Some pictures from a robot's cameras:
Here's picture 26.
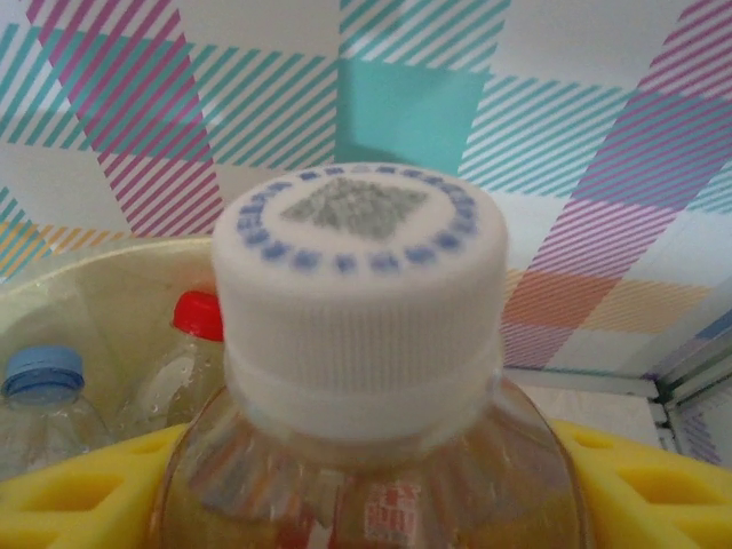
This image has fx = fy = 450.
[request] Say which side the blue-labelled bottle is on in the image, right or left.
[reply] left
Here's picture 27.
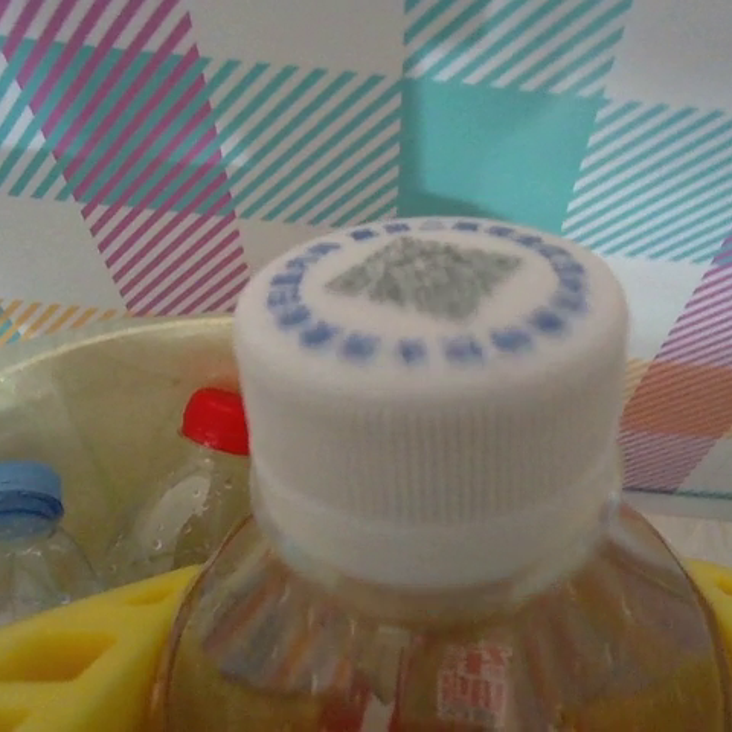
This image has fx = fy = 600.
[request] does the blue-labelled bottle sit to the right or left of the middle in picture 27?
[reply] left
